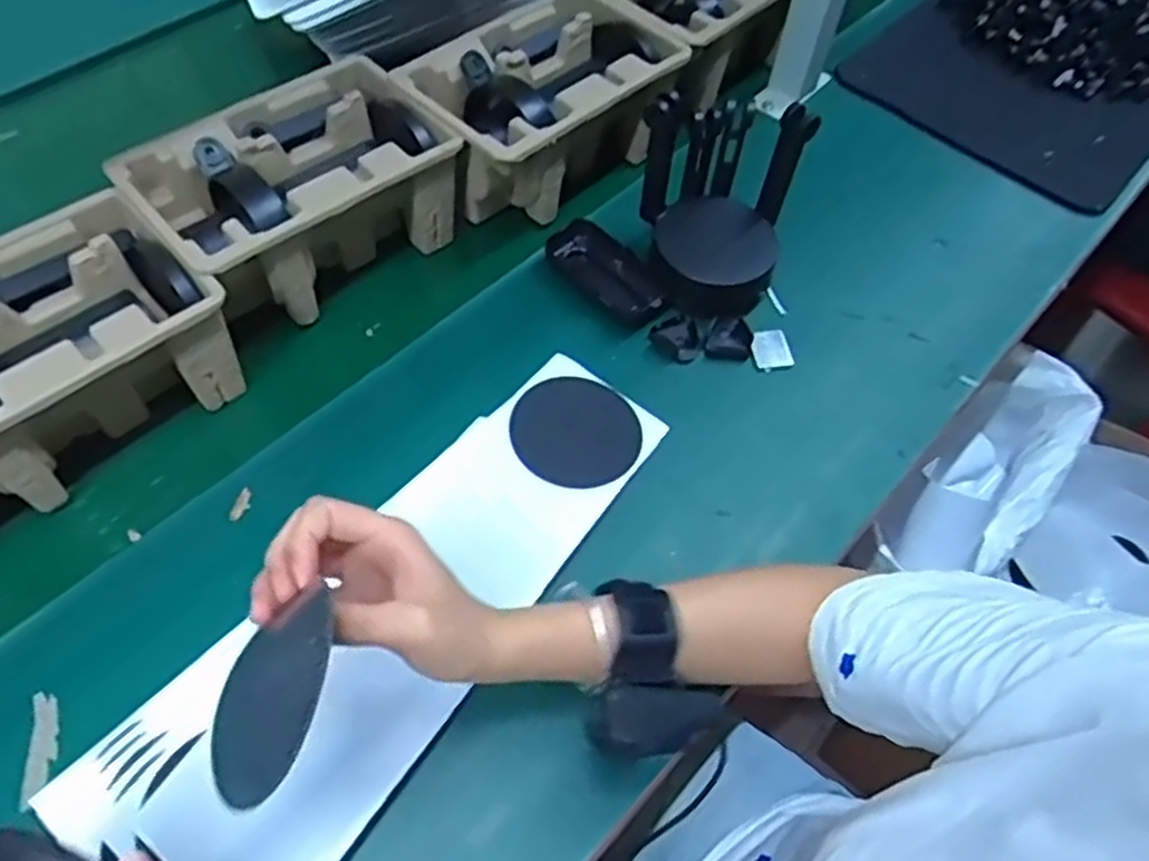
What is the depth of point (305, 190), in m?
0.572
